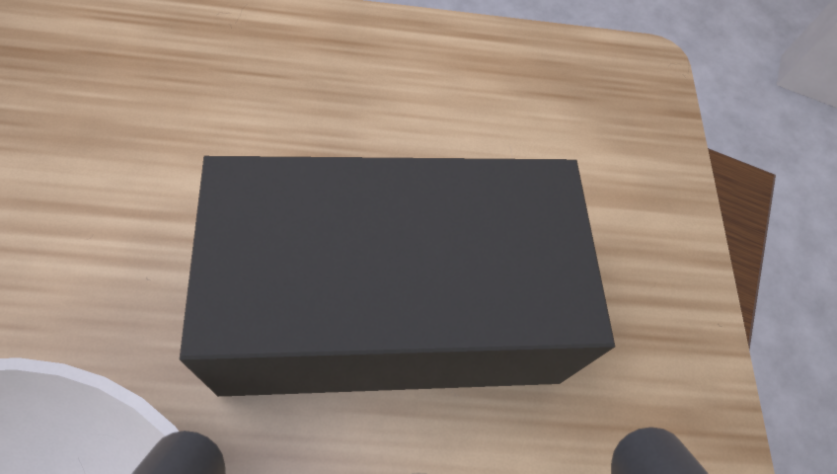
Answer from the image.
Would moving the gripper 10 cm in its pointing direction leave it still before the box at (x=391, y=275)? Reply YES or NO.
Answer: NO
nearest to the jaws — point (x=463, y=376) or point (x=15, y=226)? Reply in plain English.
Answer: Point (x=463, y=376), it's closer.
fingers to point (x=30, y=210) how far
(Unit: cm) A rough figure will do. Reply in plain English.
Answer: Distance is 17 cm.
